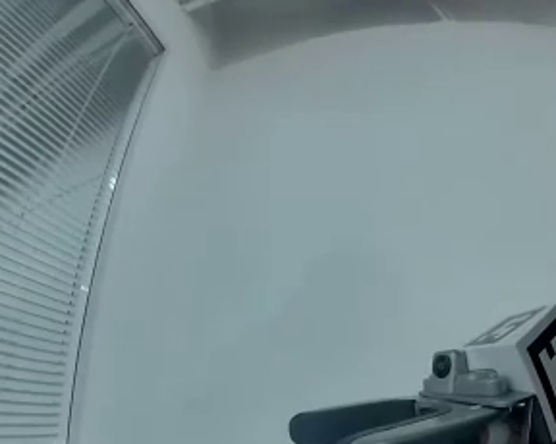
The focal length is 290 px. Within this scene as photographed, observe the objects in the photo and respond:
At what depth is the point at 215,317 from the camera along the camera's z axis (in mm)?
785

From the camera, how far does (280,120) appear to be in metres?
1.11

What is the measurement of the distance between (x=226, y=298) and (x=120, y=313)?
0.31m

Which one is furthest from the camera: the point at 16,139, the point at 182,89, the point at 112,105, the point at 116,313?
the point at 182,89

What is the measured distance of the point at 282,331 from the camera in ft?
2.34

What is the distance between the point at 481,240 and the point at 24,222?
41.87 inches

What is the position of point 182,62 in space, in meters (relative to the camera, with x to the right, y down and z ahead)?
(-0.399, -0.739, 1.287)

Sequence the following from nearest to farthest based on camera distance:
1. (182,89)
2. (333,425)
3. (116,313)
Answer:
1. (333,425)
2. (116,313)
3. (182,89)

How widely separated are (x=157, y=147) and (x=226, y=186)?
289mm

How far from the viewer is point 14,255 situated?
460 mm

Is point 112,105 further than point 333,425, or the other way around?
point 112,105

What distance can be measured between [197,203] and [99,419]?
75.5 centimetres

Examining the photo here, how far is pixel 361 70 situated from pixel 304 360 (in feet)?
3.48

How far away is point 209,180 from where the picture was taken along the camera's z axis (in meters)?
1.06

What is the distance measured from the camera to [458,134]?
86.8 cm

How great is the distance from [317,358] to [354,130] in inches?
28.29

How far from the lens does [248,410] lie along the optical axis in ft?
2.06

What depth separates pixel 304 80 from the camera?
3.924 ft

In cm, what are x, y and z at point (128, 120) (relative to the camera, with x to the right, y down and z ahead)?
(-46.0, -34.9, 89.3)

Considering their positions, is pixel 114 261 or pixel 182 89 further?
pixel 182 89

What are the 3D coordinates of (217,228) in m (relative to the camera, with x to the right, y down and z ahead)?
(-0.194, 0.017, 0.939)

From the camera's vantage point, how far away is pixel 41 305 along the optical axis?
486 mm

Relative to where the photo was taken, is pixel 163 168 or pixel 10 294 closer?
pixel 10 294
